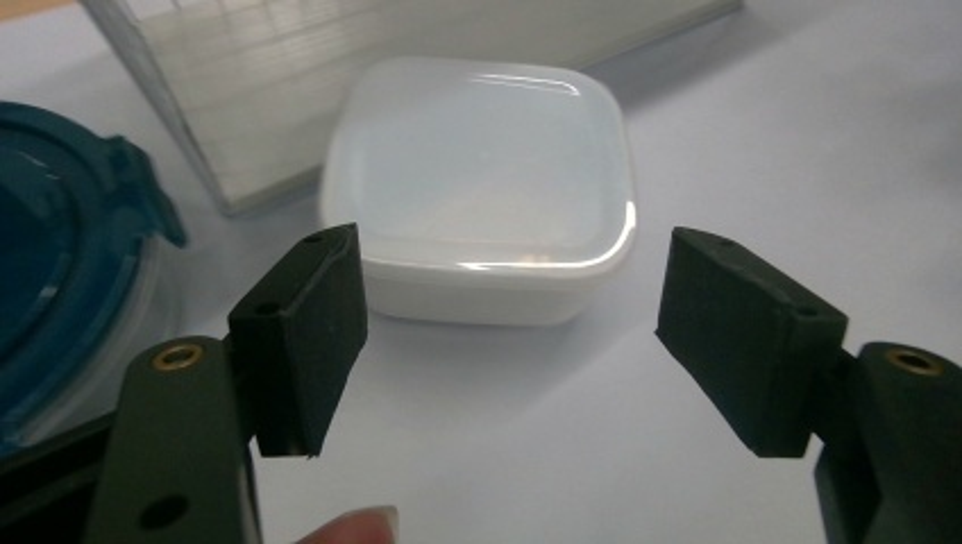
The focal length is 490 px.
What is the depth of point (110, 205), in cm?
17.7
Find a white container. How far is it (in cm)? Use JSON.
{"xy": [482, 189], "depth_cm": 19.3}
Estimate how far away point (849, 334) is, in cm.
24.8
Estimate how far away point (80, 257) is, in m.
0.169
